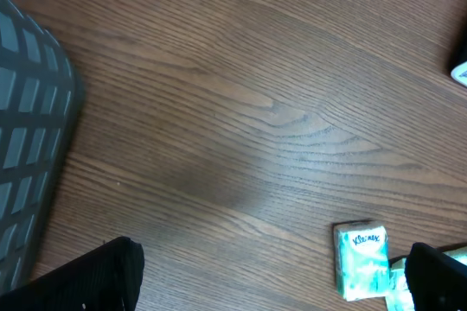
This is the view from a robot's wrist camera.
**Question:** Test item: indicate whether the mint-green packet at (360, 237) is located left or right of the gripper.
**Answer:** Right!

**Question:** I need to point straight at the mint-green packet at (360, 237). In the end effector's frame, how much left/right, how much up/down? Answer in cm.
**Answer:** Move 9.0 centimetres to the right and 12.7 centimetres down.

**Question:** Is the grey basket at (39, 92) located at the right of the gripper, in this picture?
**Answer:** no

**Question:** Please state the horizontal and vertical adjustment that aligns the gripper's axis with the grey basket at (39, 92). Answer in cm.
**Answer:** Aligning the claw with the grey basket at (39, 92) in the tool frame takes 15.4 centimetres to the left and 3.0 centimetres up.

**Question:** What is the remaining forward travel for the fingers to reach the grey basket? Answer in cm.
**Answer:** Roughly 11.4 centimetres ahead of the tips.

